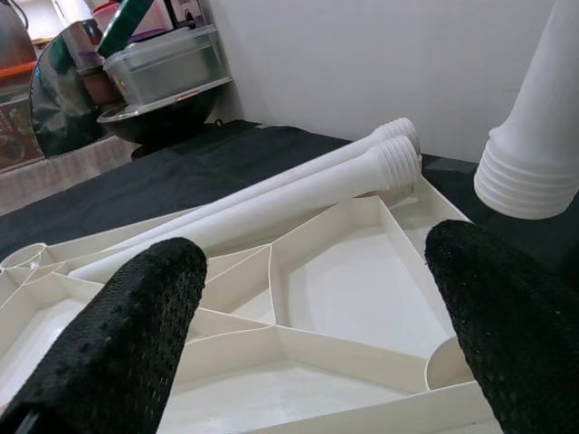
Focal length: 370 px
- Estimate the camera's range to the spot at 126,14.
- I'd estimate 0.815 m.
- Say the depth of the spot at 369,372.
- The camera is 0.209 m from the spot at 369,372.
- Along the viewing direction, how far away is the spot at 90,30?
- That's 1.053 m.
- how far between the spot at 468,226 and the spot at 20,315
- Just about 0.432 m.
- What is the distance between the camera and the spot at 20,315?
- The spot at 20,315 sits about 0.367 m away.
- I'm wondering how far the spot at 101,161 is from the spot at 369,372.
- It comes to 1.069 m.
- What's the depth of the spot at 468,226 in this frame?
- Close to 0.087 m.
